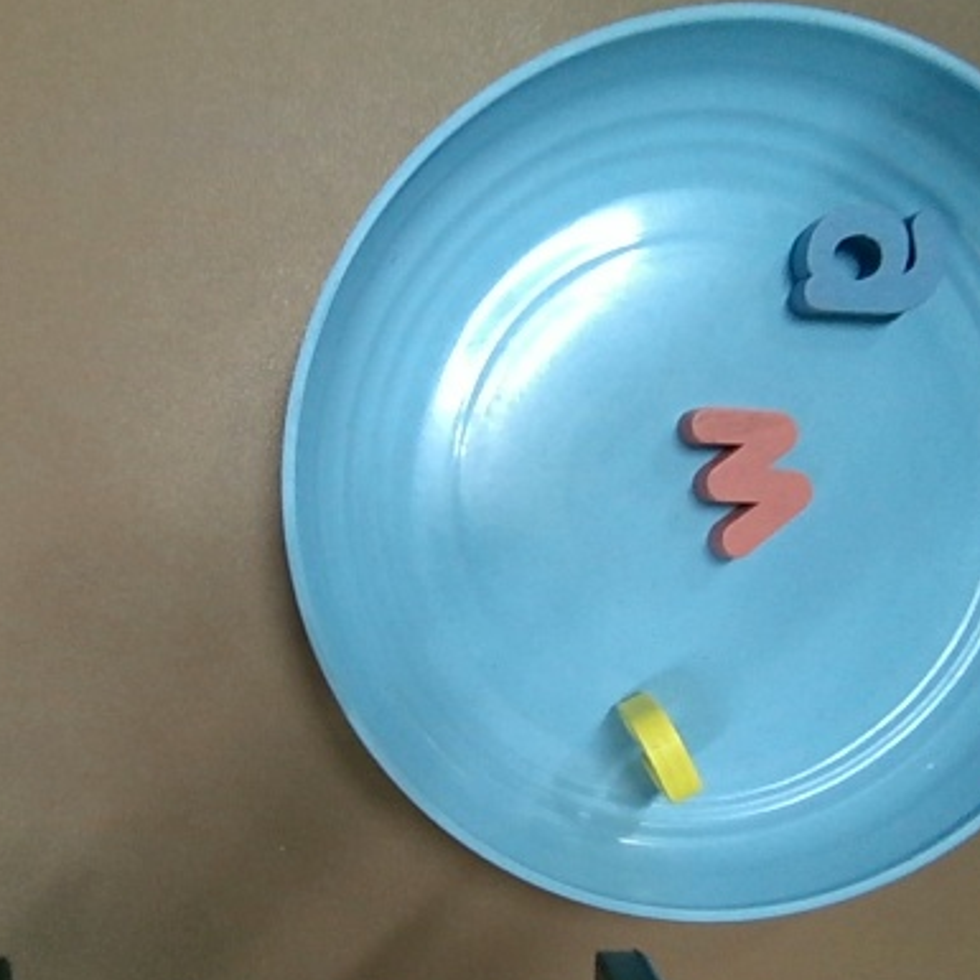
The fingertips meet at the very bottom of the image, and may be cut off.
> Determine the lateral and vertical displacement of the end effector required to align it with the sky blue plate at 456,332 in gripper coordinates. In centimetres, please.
Right by 3.1 centimetres, up by 11.6 centimetres.
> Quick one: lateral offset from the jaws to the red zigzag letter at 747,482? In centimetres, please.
Right by 9.9 centimetres.
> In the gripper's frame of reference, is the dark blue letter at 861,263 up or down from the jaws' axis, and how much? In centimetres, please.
Up by 13.3 centimetres.
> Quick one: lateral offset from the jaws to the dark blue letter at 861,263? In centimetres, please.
Right by 12.7 centimetres.
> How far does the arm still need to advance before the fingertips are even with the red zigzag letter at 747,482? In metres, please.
0.074 metres.
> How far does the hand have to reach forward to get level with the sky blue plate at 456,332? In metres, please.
0.077 metres.
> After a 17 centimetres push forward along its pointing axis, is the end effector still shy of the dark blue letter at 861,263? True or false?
False.
